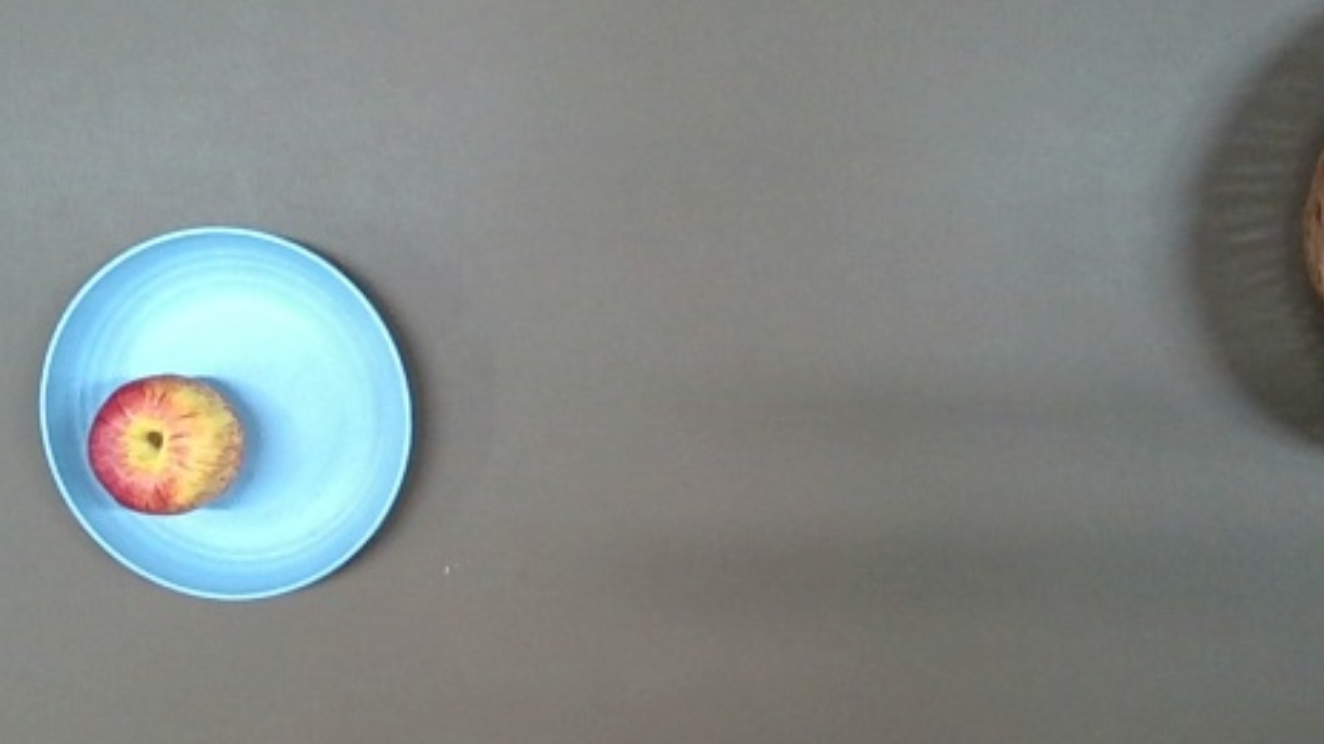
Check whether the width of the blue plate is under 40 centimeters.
Yep
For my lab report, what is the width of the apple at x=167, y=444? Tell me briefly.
About 7.5 centimeters.
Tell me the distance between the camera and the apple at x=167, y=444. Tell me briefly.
55.1 centimeters.
